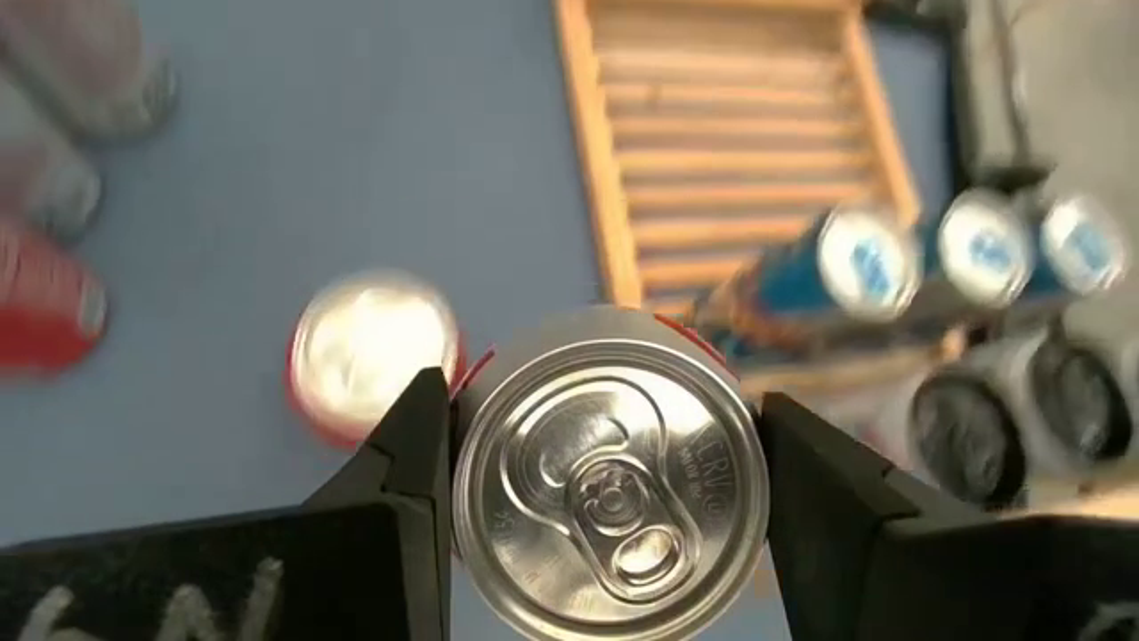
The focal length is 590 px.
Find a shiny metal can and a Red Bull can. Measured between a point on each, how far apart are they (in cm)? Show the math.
Shiny metal can: pixel (378, 330), depth ~ 19.9 cm
Red Bull can: pixel (48, 180), depth ~ 26.2 cm
Gap across the image ~ 18.4 cm
Depth gap = 26.2 - 19.9 = 6.3 cm
Straight-line distance = sqrt(gap across the image**2 + depth gap**2) = sqrt(18.4**2 + 6.3**2) = 19.4 cm
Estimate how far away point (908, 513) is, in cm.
7.2
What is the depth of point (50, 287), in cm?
24.3
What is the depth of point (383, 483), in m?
0.062
